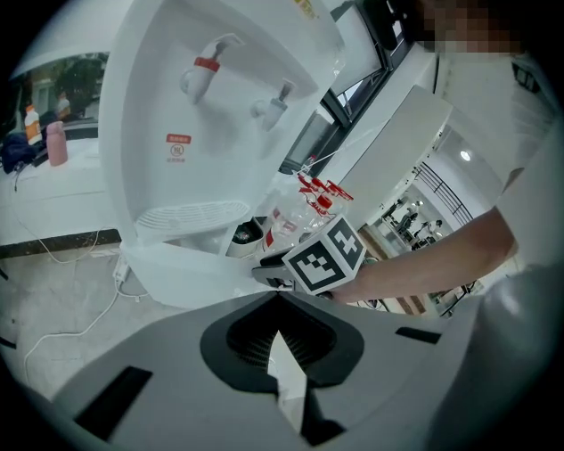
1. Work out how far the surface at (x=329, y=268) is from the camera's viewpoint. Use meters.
Around 0.140 meters.
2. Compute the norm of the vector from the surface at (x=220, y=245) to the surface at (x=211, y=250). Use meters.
Around 0.090 meters.
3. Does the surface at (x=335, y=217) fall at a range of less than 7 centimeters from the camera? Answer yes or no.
No.
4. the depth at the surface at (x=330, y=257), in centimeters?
Around 13.7 centimeters.
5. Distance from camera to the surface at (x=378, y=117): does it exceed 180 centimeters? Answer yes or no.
No.
